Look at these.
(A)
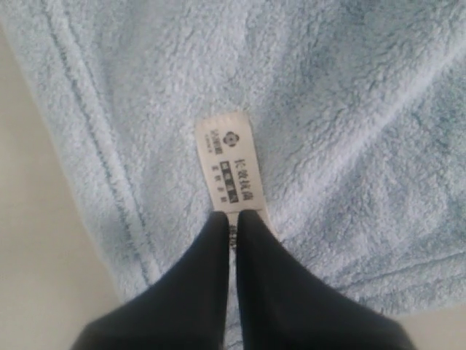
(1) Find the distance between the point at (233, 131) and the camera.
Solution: Looks like 5.1 inches.
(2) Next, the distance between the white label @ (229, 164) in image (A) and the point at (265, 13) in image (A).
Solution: ~2.1 inches
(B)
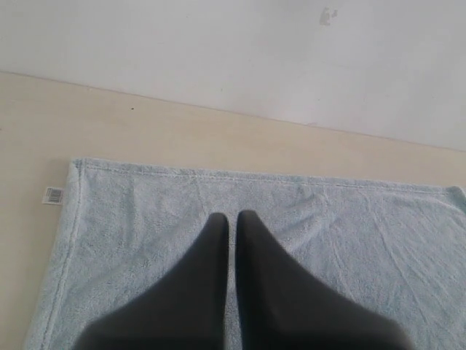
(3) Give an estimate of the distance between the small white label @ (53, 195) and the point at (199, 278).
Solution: It's about 18.5 inches.
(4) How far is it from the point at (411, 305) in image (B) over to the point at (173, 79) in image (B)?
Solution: Around 21.0 inches, point to point.
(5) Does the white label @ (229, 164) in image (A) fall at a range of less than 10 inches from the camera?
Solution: yes
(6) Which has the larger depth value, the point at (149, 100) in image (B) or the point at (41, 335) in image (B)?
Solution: I think the point at (149, 100) in image (B).
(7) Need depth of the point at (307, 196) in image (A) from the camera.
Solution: It's roughly 5.3 inches from the lens.
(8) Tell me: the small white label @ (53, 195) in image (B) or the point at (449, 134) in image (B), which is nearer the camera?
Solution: It looks like the small white label @ (53, 195) in image (B) is nearer.
